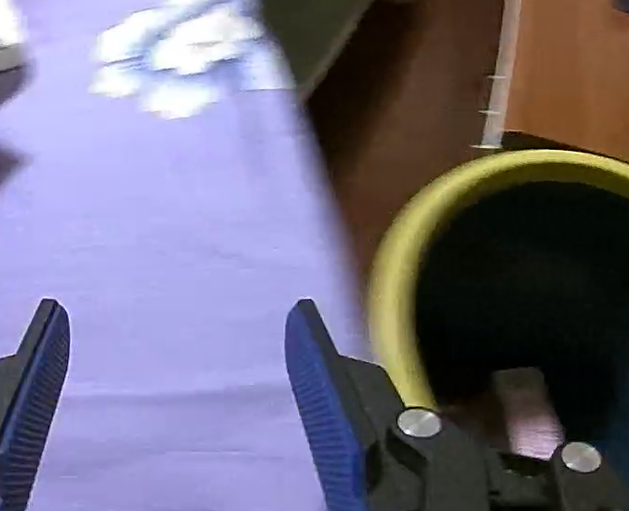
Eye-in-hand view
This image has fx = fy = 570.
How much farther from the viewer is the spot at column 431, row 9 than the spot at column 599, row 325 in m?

1.602

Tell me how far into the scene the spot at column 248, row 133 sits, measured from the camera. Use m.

0.255

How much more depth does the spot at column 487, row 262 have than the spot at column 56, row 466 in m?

0.188

